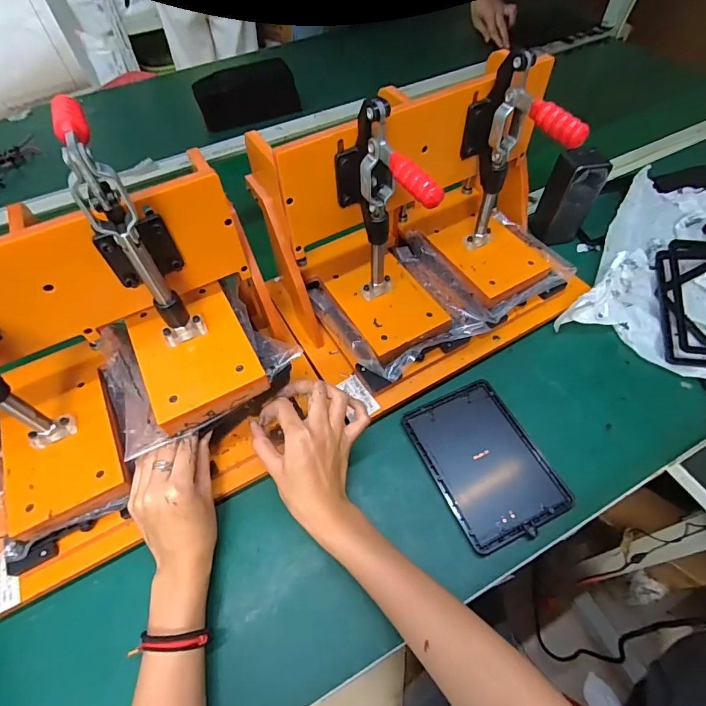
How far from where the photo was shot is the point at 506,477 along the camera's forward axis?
447 mm

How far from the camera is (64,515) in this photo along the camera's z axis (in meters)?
0.391

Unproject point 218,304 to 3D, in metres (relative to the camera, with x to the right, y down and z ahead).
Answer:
(-0.141, -0.051, 0.438)

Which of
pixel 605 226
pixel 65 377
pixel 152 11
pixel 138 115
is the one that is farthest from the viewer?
pixel 152 11

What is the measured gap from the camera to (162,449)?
0.386m

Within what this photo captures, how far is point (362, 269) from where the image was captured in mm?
539

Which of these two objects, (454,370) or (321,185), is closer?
(321,185)

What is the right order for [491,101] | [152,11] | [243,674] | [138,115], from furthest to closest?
[152,11] → [138,115] → [491,101] → [243,674]

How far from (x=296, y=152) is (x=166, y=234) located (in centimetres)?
13.4

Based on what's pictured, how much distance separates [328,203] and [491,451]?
0.320 metres

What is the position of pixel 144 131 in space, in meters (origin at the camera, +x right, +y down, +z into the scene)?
(-0.630, -0.670, 1.266)

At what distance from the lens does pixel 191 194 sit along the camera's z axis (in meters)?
0.352

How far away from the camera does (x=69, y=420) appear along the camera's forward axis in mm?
431

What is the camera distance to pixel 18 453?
41.8 cm

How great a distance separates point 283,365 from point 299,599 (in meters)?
0.225

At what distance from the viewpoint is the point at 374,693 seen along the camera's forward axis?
0.959 metres

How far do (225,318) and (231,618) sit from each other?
0.287 m

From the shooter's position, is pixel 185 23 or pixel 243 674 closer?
pixel 243 674

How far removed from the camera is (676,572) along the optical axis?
37.53 inches

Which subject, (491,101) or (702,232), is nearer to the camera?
(491,101)

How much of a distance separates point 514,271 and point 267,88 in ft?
2.243

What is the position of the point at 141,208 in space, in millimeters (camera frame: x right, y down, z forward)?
(-173, -119, 343)

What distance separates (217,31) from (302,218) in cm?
179.1
